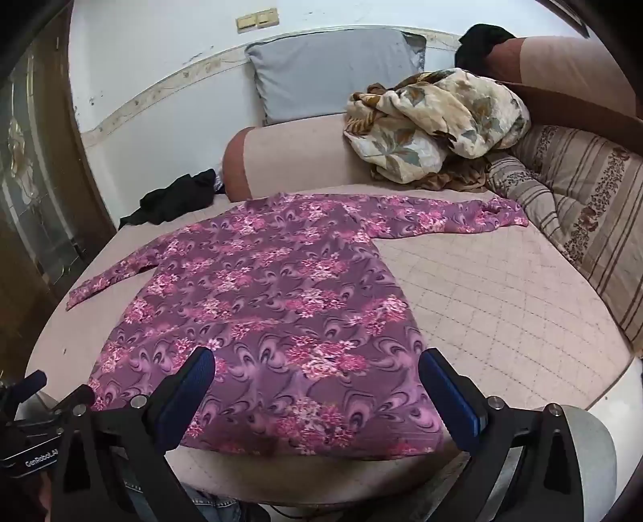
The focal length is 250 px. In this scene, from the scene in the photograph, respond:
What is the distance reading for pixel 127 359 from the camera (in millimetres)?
244

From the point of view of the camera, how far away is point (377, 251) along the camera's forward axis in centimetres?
36.4

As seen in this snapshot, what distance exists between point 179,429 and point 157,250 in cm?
51.8

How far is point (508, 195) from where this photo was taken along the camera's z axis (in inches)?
17.70

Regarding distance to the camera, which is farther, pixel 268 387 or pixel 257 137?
pixel 257 137

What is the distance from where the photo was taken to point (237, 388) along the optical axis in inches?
8.94

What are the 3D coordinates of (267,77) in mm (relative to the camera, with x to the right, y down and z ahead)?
(-170, -700, 644)

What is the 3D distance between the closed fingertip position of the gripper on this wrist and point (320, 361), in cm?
9.7

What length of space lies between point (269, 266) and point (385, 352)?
0.803ft

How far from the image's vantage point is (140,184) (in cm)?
97.0

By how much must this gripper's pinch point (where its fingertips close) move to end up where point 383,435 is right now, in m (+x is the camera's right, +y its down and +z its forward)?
(0.049, 0.081, 0.025)

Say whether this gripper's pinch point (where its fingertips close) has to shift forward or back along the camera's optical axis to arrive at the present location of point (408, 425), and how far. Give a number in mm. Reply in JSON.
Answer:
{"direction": "forward", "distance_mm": 27}

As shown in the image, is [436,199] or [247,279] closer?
[247,279]

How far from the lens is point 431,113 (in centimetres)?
43.9

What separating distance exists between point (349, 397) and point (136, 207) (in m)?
1.411

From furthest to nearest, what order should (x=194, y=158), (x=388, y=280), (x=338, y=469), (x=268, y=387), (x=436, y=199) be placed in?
1. (x=194, y=158)
2. (x=436, y=199)
3. (x=388, y=280)
4. (x=268, y=387)
5. (x=338, y=469)

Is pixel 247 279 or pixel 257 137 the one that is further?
pixel 257 137

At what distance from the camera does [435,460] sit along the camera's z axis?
0.498ft

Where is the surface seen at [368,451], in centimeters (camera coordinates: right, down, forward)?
(3.9, 12.9, 14.9)

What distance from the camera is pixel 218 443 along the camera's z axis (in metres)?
0.188

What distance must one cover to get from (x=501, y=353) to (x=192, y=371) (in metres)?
0.280

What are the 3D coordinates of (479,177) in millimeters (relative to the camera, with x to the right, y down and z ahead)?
(435, -268, 517)

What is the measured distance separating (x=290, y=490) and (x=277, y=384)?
0.341 ft

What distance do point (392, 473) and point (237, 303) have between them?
0.284 meters

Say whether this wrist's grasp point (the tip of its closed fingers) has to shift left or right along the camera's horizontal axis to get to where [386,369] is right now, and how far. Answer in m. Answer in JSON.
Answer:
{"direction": "right", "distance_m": 0.061}

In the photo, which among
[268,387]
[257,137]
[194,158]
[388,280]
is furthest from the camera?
[194,158]

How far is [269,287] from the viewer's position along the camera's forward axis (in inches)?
14.04
